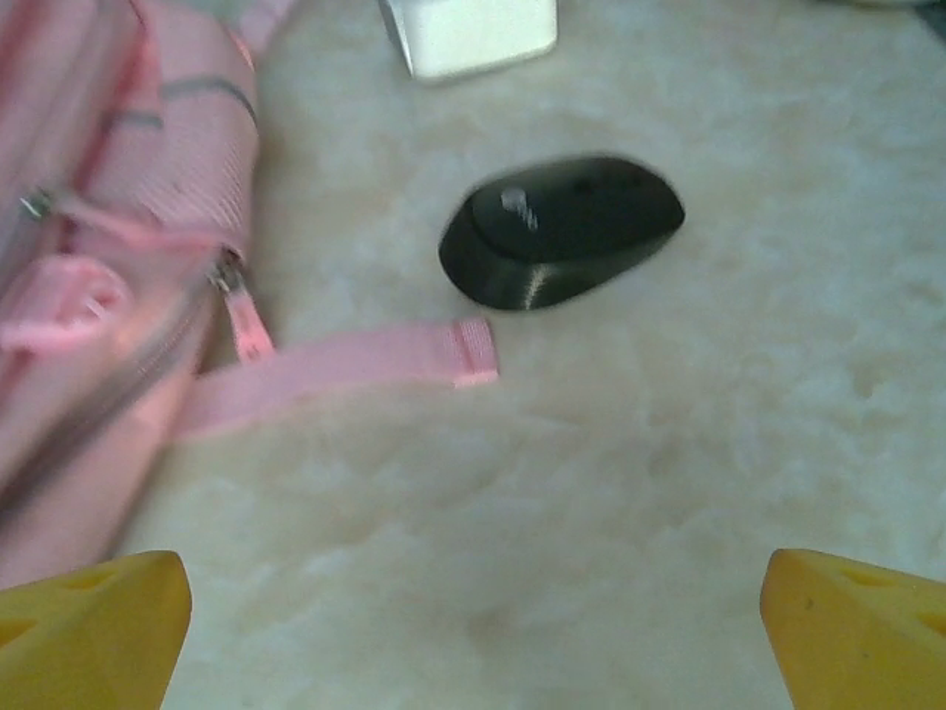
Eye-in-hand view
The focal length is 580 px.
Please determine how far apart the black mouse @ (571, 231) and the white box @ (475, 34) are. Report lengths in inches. Approximately 6.2 in.
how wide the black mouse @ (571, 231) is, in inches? Somewhere near 2.1 in.
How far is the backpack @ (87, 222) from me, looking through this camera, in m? Depth: 0.210 m.
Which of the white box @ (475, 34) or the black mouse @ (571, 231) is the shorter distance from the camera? Looks like the black mouse.
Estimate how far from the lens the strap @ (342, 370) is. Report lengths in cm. About 21.8 cm.
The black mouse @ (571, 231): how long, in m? 0.094 m, roughly.
